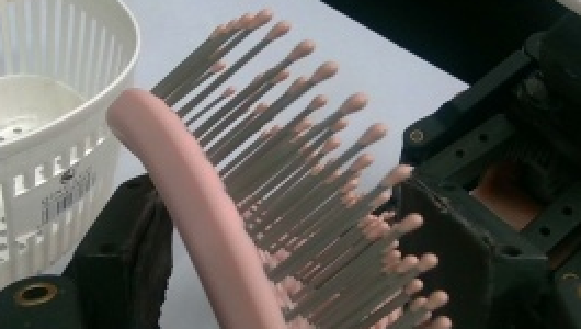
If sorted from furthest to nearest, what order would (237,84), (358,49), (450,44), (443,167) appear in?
(450,44), (358,49), (237,84), (443,167)

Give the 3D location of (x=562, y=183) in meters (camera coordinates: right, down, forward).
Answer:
(0.096, 0.007, 0.178)

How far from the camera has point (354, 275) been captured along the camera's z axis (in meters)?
0.078

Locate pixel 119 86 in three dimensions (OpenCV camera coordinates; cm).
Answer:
(-6.8, -3.1, 18.5)

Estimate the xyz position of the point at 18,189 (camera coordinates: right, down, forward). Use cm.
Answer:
(-10.2, 0.9, 16.9)

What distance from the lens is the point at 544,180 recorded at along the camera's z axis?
0.186 meters

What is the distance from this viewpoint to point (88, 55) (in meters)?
0.253

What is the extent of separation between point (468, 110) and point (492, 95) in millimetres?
10

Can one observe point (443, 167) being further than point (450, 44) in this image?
No

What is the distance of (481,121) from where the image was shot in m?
0.189

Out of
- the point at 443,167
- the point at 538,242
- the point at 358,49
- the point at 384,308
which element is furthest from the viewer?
the point at 358,49

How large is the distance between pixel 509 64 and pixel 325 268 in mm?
141

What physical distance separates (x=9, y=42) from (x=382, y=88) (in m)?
0.323

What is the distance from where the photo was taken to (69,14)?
245 mm

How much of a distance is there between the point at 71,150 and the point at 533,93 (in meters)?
0.171

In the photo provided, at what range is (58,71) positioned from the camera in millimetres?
267

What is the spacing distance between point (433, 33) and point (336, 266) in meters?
1.246

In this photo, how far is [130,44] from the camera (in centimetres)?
21.7

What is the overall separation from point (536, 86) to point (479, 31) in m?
1.096

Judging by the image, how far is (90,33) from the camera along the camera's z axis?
0.245 meters

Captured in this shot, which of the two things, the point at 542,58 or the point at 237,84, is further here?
the point at 237,84

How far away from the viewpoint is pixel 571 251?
0.163 meters

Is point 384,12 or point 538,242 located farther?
point 384,12
